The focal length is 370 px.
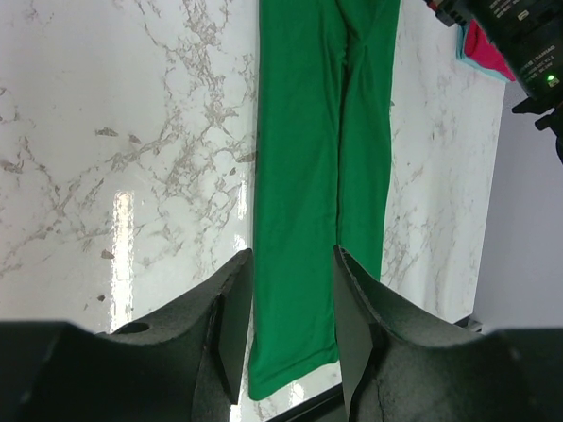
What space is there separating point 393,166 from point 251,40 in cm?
27.3

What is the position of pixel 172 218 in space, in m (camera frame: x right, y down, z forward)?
(-0.091, 0.006, 0.314)

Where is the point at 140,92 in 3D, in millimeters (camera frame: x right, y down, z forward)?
(-107, -90, 283)

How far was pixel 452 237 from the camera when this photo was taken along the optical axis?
0.677m

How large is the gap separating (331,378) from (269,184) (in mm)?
293

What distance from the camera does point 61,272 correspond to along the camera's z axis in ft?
0.875

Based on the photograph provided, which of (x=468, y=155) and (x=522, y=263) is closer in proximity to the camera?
(x=468, y=155)

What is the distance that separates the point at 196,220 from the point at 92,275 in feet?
0.304

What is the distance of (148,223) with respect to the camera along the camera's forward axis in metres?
0.302

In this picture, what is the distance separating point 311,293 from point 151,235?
0.204m

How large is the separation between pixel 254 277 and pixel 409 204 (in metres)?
0.298

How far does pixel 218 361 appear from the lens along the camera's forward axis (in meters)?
0.083

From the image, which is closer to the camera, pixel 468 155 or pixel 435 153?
pixel 435 153

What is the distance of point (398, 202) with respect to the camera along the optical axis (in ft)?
1.760

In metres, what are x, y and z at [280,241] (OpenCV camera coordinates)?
(-0.001, 0.031, 0.385)

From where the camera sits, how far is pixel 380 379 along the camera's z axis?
66 mm

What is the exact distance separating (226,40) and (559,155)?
30.0cm

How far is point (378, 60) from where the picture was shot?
44.0cm

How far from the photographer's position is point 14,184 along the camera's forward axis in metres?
0.241

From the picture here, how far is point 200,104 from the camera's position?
316mm

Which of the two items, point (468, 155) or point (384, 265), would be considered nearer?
point (384, 265)

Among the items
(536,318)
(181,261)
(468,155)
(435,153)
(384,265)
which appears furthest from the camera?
(536,318)

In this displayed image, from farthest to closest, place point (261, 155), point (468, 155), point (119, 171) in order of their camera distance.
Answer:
point (468, 155)
point (261, 155)
point (119, 171)
